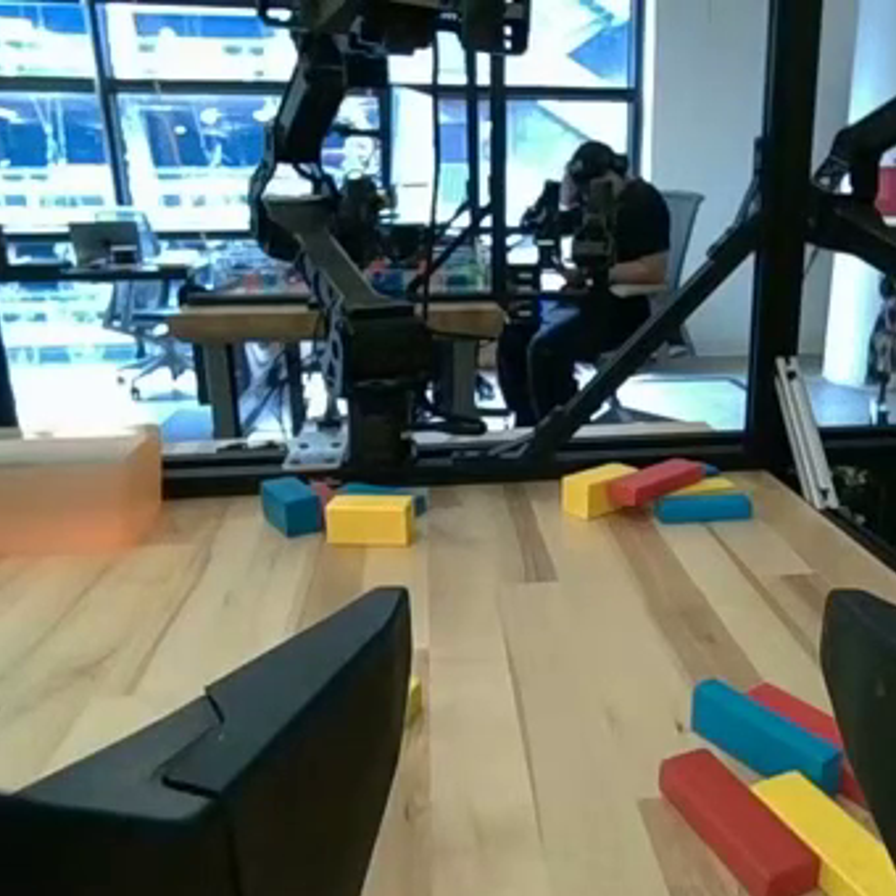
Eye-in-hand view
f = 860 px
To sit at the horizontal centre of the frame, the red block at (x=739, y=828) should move left.
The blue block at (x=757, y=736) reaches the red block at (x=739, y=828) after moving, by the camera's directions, 20 mm to the left, 20 mm down and 53 mm back.
